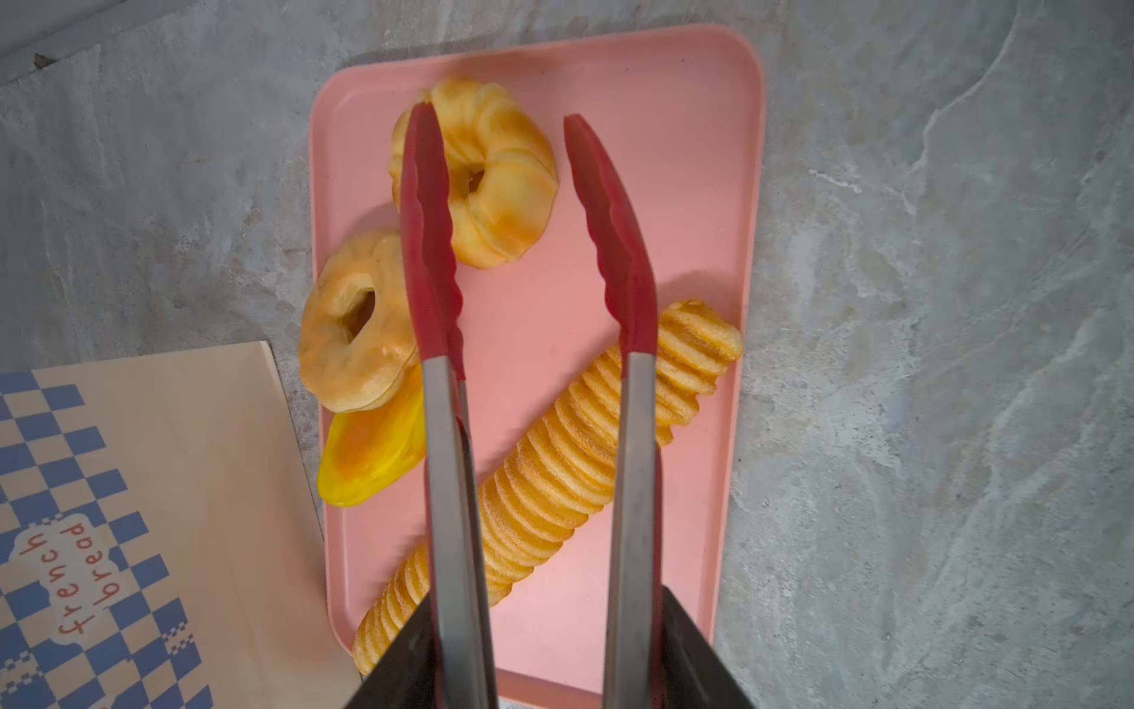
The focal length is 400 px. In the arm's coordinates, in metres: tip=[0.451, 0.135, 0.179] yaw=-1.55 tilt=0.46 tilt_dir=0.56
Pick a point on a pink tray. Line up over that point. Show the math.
Pink tray: pixel (693, 123)
Spot straight below the gripper: (607, 459)
Gap right in the image ≈ 0.041 m
Gap up in the image ≈ 0.169 m
Image right, in the arm's axes = (cos(yaw), sin(yaw)) = (cos(-1.55), sin(-1.55)) = (0.021, -1.000)
Image up, in the arm's axes = (-sin(yaw), cos(yaw)) = (1.000, 0.021)
Move = gap right · image right + gap up · image up = 0.041 · (0.021, -1.000) + 0.169 · (1.000, 0.021) = (0.170, -0.037) m
New position = tip + move = (0.451, 0.135) + (0.170, -0.037) = (0.621, 0.098) m
Distance to move = √(0.170² + (-0.037)²) = 0.174 m
Already lined up (within 0.02 m)? 0.174 ≥ 0.02, so no
